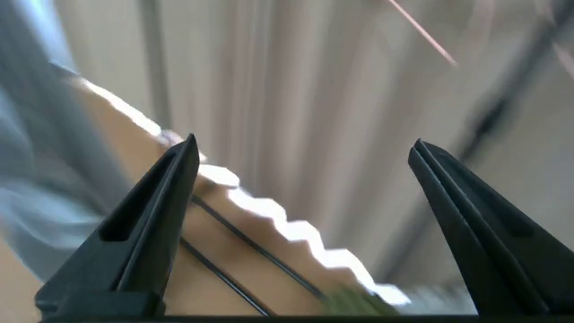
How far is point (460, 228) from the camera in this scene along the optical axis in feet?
0.43

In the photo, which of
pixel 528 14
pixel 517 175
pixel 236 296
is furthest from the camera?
pixel 236 296

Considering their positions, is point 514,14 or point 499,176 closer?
point 514,14

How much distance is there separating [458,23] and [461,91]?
132 mm

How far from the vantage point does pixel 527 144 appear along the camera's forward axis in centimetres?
58.4

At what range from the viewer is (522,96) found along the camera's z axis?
0.54 meters

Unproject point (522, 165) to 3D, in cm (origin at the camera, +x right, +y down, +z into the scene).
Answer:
(50.6, 0.8, 61.1)

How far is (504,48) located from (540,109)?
14.1cm

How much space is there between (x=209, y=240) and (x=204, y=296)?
0.622 ft

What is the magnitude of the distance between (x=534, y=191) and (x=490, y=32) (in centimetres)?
36.5

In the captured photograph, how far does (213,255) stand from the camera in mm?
975

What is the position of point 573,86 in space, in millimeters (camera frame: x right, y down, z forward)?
(508, -132, 504)

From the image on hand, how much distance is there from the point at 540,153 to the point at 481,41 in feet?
0.87

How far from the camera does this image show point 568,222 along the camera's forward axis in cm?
63.1

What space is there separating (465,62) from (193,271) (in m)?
0.92

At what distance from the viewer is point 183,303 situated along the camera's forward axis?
0.85m

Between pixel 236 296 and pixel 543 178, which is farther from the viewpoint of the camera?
pixel 236 296

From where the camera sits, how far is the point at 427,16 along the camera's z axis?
0.56 metres

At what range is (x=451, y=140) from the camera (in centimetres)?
64.5

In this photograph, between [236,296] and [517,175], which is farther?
[236,296]

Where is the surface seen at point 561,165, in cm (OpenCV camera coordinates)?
(56.0, 0.8, 57.9)

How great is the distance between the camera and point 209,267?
94.2cm

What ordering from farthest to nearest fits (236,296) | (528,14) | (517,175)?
(236,296) → (517,175) → (528,14)
